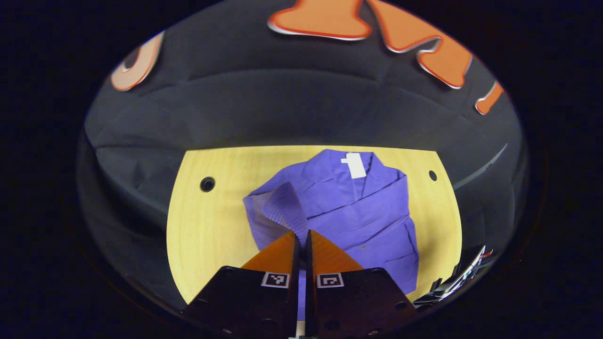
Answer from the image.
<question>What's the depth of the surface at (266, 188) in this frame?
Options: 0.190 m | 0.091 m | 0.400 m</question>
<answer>0.400 m</answer>
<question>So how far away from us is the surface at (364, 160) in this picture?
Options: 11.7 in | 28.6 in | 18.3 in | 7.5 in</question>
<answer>18.3 in</answer>
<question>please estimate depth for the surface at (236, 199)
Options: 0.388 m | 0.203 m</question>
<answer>0.388 m</answer>
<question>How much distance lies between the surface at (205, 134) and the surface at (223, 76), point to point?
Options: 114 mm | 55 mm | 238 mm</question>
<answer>238 mm</answer>
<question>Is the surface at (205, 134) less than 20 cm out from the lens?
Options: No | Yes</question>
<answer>No</answer>
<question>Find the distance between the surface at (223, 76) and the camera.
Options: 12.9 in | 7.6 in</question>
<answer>7.6 in</answer>
